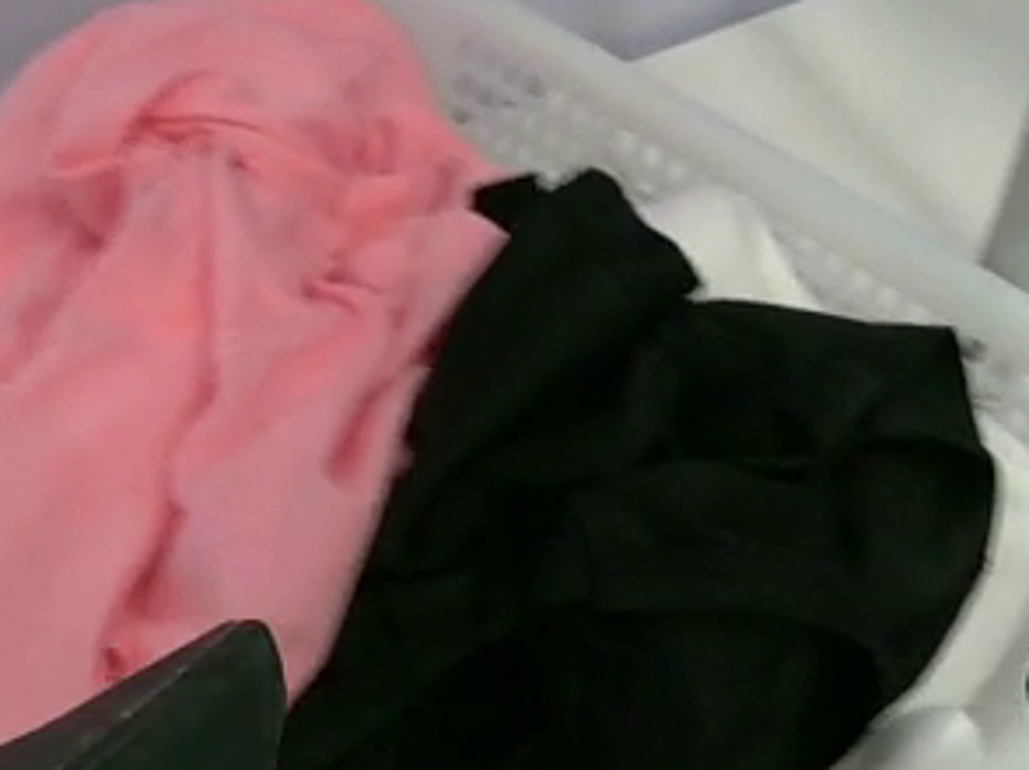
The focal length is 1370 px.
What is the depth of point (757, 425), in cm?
31.1
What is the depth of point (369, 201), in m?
0.396
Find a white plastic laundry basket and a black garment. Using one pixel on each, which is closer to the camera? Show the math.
White plastic laundry basket: pixel (533, 92), depth ≈ 46.3 cm
Black garment: pixel (684, 533), depth ≈ 28.1 cm
Depths: 28.1 < 46.3
Closer: black garment
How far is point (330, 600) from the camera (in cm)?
28.7
